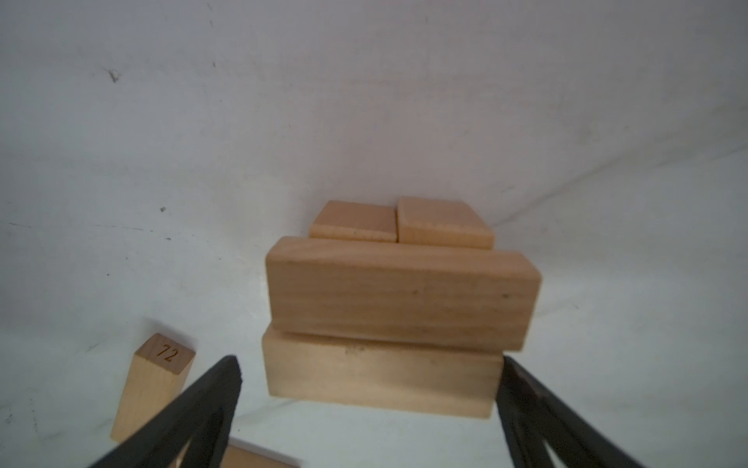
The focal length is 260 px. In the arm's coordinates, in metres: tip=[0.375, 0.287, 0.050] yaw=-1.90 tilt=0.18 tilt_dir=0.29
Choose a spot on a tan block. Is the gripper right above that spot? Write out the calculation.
Tan block: at (162, 359)
Where the gripper would land: (362, 371)
Error right in the picture ~ -0.110 m
Error up in the picture ~ -0.031 m (as if seen from straight overhead; perspective puts the point's pixel above the landing spot)
Picture right, in the arm's axes = (cos(yaw), sin(yaw)) = (cos(-1.90), sin(-1.90)) = (-0.323, -0.946)
Picture up, in the arm's axes = (-sin(yaw), cos(yaw)) = (0.946, -0.323)
Move = error right * picture right + error up * picture up = -0.110 * (-0.323, -0.946) + (-0.031) * (0.946, -0.323) = (0.006, 0.114) m
Goal = tip + move = (0.375, 0.287) + (0.006, 0.114) = (0.381, 0.401) m
Length of the move = sqrt(0.006**2 + 0.114**2) = 0.114 m
Lined up (within 0.02 m)? 0.114 >= 0.02, so no
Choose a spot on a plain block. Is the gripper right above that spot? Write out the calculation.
Plain block: at (442, 296)
Where the gripper would land: (362, 371)
Error right in the picture ~ 0.023 m
Error up in the picture ~ 0.037 m
Picture right, in the arm's axes = (cos(yaw), sin(yaw)) = (cos(-1.90), sin(-1.90)) = (-0.323, -0.946)
Picture up, in the arm's axes = (-sin(yaw), cos(yaw)) = (0.946, -0.323)
Move = error right * picture right + error up * picture up = 0.023 * (-0.323, -0.946) + 0.037 * (0.946, -0.323) = (0.028, -0.034) m
Goal = tip + move = (0.375, 0.287) + (0.028, -0.034) = (0.403, 0.253) m
Length of the move = sqrt(0.028**2 + (-0.034)**2) = 0.044 m
Lined up (within 0.02 m)? 0.044 >= 0.02, so no
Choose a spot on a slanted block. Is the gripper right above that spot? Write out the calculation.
Slanted block: at (445, 223)
Where the gripper would land: (362, 371)
Error right in the picture ~ 0.026 m
Error up in the picture ~ 0.051 m
Picture right, in the arm's axes = (cos(yaw), sin(yaw)) = (cos(-1.90), sin(-1.90)) = (-0.323, -0.946)
Picture up, in the arm's axes = (-sin(yaw), cos(yaw)) = (0.946, -0.323)
Move = error right * picture right + error up * picture up = 0.026 * (-0.323, -0.946) + 0.051 * (0.946, -0.323) = (0.040, -0.041) m
Goal = tip + move = (0.375, 0.287) + (0.040, -0.041) = (0.415, 0.246) m
Length of the move = sqrt(0.040**2 + (-0.041)**2) = 0.057 m
Lined up (within 0.02 m)? 0.057 >= 0.02, so no
